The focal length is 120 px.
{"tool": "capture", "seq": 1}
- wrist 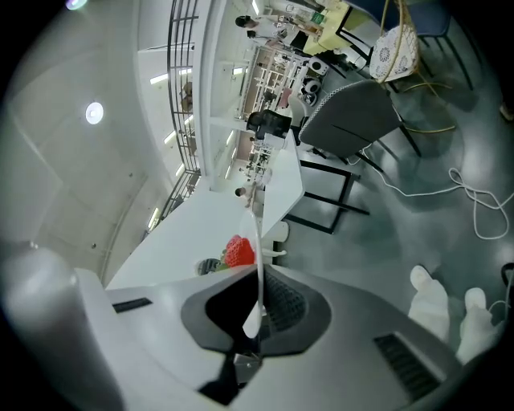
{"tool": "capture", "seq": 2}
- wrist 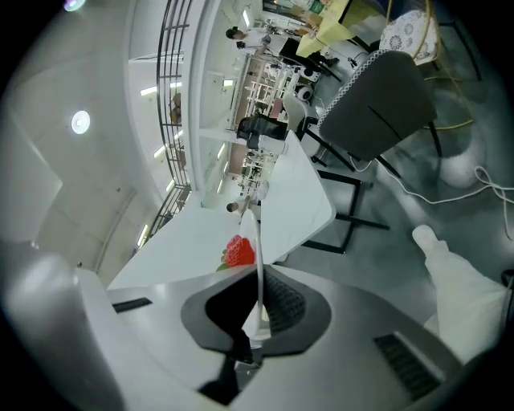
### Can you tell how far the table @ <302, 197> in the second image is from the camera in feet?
1.5

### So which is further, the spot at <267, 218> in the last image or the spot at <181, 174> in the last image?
spot at <181, 174> in the last image

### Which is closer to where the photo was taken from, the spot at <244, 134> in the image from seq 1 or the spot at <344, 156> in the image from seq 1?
spot at <344, 156> in the image from seq 1

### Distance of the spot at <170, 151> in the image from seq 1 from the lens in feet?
19.2

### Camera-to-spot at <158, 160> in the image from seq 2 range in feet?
17.5

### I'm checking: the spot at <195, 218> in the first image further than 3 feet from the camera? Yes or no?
yes

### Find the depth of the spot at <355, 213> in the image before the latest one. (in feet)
3.2

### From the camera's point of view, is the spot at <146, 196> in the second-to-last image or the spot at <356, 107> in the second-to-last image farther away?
spot at <146, 196> in the second-to-last image

